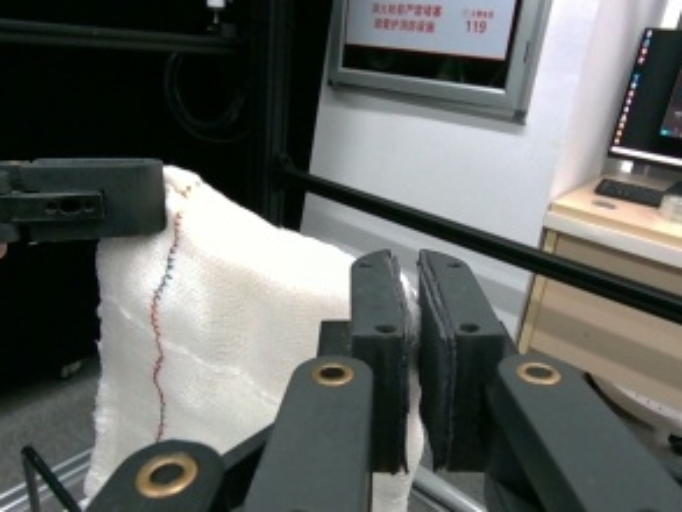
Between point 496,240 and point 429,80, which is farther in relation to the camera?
point 429,80

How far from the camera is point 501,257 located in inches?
39.59

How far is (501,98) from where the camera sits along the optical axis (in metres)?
1.20

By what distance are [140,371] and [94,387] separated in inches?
64.72

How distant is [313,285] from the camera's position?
0.499 ft

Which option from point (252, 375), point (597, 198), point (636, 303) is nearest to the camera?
point (252, 375)

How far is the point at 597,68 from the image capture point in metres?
1.16

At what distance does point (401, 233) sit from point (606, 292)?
73.0 cm

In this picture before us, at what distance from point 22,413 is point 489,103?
1.55m

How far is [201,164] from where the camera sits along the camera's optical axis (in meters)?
1.46

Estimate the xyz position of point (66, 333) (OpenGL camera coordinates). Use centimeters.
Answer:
(-79.4, -22.6, -149.1)

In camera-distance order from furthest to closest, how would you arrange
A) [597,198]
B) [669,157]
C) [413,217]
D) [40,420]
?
[40,420], [669,157], [597,198], [413,217]

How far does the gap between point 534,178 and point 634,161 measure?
44.8 cm

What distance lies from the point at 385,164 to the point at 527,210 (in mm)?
444

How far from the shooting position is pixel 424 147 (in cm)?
138.9

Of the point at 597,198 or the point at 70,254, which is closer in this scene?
the point at 597,198

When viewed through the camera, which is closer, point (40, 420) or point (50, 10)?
point (50, 10)

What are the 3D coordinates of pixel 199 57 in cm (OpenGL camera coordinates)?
(-36.6, 51.7, -132.9)

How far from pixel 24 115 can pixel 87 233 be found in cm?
115.0

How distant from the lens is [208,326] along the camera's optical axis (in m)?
0.17

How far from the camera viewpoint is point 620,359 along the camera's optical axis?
4.008 feet

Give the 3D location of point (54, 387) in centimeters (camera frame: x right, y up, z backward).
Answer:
(-88.9, -41.0, -160.2)

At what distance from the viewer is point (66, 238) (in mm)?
162
